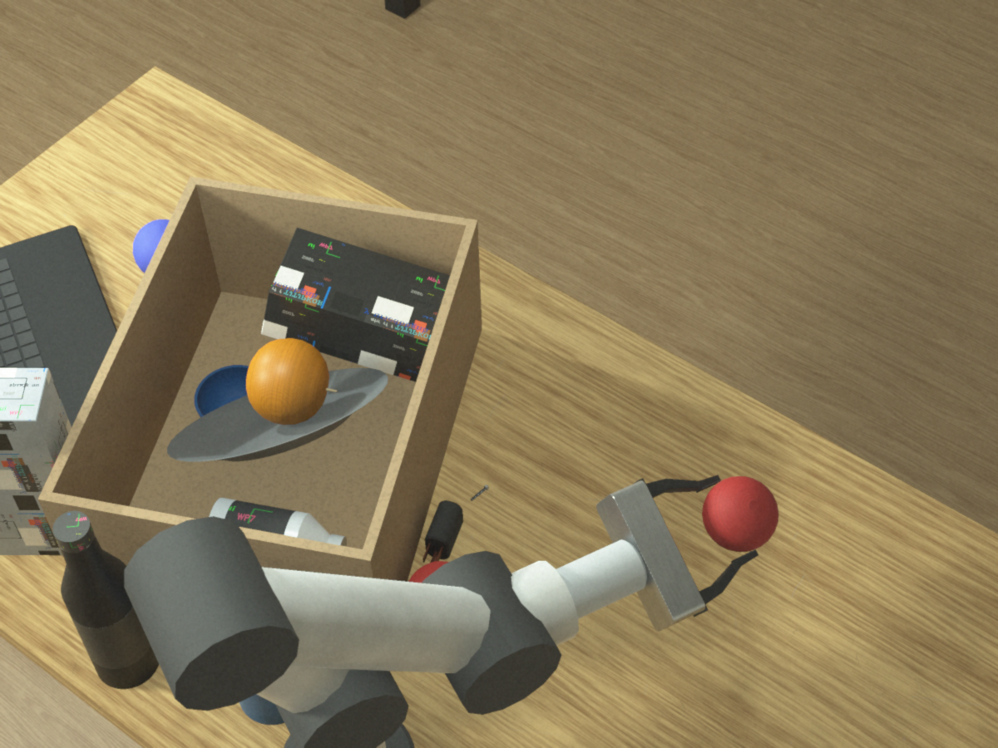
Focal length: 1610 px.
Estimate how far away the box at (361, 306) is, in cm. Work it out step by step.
Actual size ≈ 16.1 cm
Edge pixels: (274, 279), (433, 329)
Apparent size = sqrt((433 - 274)^2 + (329 - 279)^2) = 167 px
Distance = focal length * actual size / apparent size = 1610 * 16.1 / 167 = 155.2 cm
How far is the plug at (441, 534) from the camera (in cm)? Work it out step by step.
Actual size ≈ 6.1 cm
Edge pixels: (431, 562), (454, 503)
Apparent size = sqrt((454 - 431)^2 + (562 - 503)^2) = 63 px
Distance = focal length * actual size / apparent size = 1610 * 6.1 / 63 = 155.9 cm
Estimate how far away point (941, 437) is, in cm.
274.7
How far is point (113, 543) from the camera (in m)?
1.439
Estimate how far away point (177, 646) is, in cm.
106.7
